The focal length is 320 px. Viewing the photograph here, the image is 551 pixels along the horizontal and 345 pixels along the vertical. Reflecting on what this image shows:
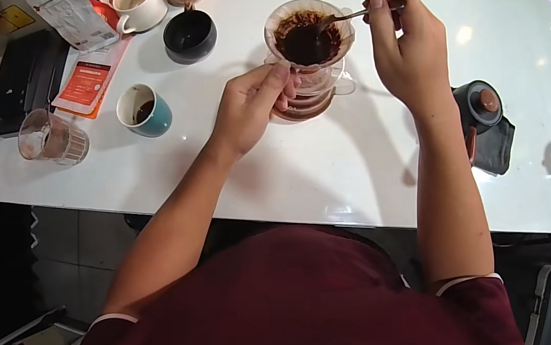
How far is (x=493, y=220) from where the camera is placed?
0.500m

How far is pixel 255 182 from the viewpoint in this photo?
1.544 feet

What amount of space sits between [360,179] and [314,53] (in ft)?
0.661

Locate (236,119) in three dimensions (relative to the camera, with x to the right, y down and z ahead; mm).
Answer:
(-40, -56, 329)

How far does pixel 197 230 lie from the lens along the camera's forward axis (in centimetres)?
34.7

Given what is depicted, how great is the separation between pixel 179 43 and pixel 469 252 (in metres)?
0.517

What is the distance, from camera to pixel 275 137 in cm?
47.9

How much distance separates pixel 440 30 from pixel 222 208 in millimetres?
369

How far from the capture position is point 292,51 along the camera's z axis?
1.177 ft

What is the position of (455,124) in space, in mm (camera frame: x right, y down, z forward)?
(172, -51, 269)

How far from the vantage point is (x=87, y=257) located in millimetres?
1458

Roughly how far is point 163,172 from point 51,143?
19.7 centimetres

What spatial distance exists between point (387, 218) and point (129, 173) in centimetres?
41.9

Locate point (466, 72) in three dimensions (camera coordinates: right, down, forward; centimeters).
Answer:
(120.2, -66.7, 168.2)

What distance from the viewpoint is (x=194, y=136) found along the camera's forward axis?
48.6 cm

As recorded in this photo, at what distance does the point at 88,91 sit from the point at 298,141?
39.4 cm

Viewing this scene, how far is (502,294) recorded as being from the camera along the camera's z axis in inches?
10.28

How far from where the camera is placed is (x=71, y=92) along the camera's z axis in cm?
50.2

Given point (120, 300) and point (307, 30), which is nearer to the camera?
point (120, 300)
